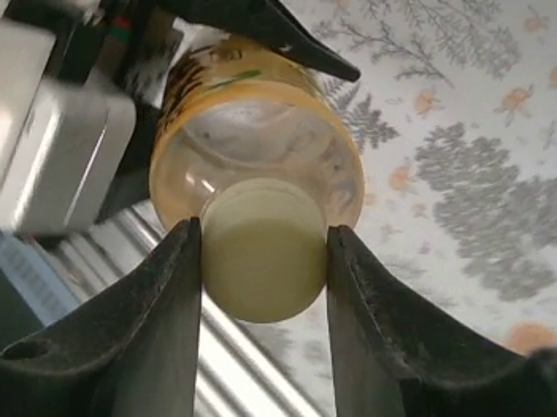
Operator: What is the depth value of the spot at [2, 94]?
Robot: About 14 cm.
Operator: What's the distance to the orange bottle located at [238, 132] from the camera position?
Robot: About 18 cm.
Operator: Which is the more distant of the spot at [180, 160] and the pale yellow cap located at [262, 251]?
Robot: The spot at [180, 160].
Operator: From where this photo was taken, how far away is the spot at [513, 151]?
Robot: About 43 cm.
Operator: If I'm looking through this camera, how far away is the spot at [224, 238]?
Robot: About 14 cm.
